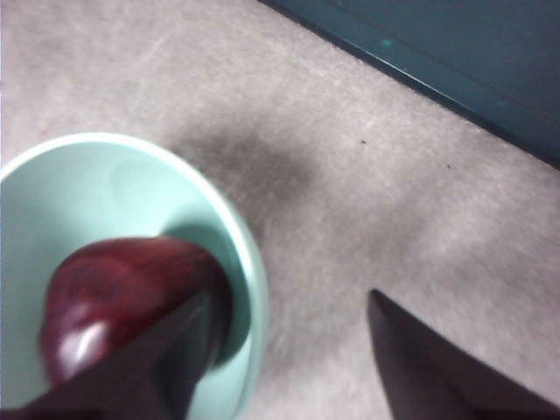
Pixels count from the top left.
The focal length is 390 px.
I want to know how far the plum at x=123, y=298 is from the camera.
=> I'd say 117 mm.
Locate a teal bowl and estimate the distance from the camera (millimetres).
=> x=88, y=184, 154 mm
